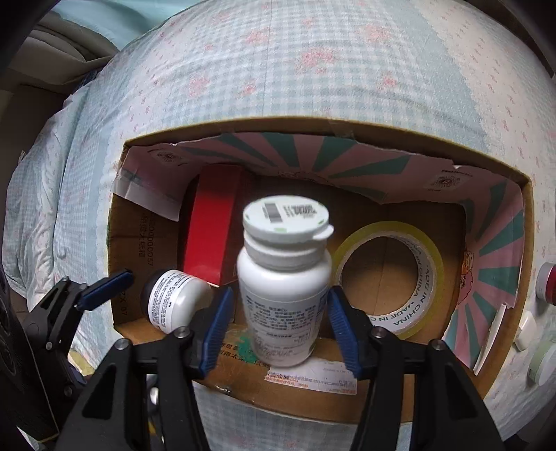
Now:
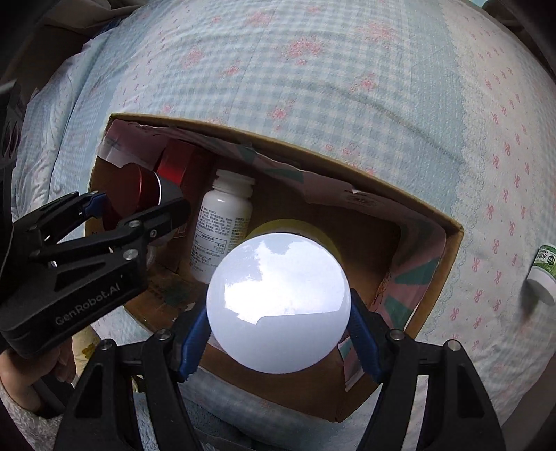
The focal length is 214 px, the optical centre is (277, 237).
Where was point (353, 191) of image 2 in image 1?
[454, 167]
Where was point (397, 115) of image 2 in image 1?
[424, 105]
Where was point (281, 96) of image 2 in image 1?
[314, 106]
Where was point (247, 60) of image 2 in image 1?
[263, 76]
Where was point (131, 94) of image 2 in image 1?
[131, 137]
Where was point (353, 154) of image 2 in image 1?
hidden
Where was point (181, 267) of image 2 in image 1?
[240, 316]
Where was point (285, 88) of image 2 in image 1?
[315, 97]
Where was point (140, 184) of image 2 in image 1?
moved
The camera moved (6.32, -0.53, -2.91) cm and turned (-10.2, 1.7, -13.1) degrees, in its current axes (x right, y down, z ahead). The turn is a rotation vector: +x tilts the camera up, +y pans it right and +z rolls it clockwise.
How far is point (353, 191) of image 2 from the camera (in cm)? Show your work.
Same point in image 1: (454, 167)
Lens distortion: too large to triangulate
Depth by eye ~ 10.8 cm
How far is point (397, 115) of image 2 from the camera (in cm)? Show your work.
Same point in image 1: (424, 105)
Lens distortion: too large to triangulate
Depth by eye ~ 16.3 cm
